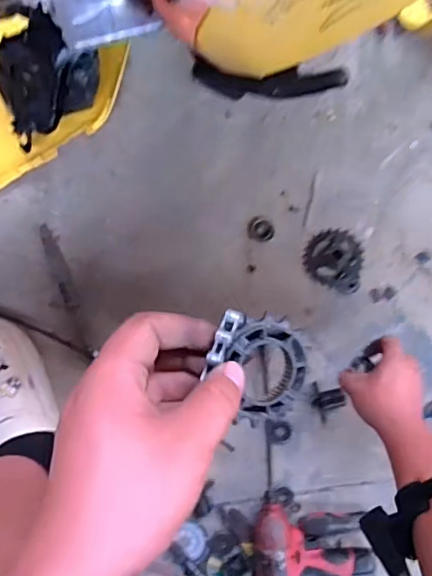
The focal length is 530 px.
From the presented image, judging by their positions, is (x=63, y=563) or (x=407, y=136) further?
(x=407, y=136)

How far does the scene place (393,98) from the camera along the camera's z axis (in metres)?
0.81

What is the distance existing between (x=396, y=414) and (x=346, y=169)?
0.41 m

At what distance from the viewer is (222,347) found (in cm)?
27.9

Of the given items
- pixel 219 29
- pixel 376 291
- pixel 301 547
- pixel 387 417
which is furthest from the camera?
pixel 376 291

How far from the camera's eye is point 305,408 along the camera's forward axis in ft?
2.50

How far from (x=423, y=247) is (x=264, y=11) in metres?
0.46

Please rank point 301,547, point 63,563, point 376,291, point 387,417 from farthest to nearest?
point 376,291 → point 301,547 → point 387,417 → point 63,563

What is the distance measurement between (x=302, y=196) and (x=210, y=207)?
0.446 ft

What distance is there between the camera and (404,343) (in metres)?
0.78

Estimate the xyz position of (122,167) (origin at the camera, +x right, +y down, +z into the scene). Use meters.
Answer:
(-0.131, -0.166, 0.820)

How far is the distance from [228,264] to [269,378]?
0.18 metres

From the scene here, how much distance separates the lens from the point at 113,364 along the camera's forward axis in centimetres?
24.5

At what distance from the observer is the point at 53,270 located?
787 mm

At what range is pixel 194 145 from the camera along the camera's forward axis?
2.653 feet

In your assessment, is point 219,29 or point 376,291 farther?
point 376,291

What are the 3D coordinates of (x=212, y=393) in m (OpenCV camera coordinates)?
(-0.001, 0.052, 0.248)

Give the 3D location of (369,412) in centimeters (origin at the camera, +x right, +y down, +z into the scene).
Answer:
(17.2, 14.0, 56.2)

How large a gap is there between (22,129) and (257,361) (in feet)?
1.44

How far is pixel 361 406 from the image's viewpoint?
0.57 metres

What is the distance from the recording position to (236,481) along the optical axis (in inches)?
29.72

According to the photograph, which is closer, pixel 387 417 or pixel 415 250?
pixel 387 417

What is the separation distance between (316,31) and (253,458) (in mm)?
541
